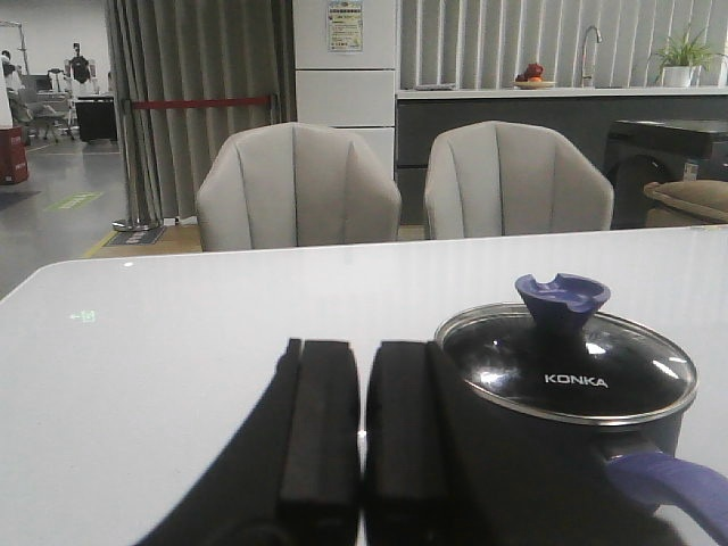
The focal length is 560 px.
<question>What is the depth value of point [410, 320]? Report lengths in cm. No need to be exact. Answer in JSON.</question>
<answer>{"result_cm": 65}</answer>
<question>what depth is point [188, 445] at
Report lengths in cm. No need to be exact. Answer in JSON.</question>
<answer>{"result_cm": 44}</answer>
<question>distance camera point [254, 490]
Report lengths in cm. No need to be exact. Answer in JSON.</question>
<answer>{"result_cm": 7}</answer>
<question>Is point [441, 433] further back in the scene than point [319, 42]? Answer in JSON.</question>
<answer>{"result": false}</answer>
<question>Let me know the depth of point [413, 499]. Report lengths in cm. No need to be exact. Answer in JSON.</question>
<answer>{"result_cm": 8}</answer>
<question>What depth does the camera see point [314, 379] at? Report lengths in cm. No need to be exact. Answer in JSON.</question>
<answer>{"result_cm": 10}</answer>
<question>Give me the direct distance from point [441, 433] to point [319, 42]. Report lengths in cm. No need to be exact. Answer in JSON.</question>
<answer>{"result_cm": 328}</answer>
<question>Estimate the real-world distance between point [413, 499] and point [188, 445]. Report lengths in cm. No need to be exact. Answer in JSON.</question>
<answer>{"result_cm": 40}</answer>
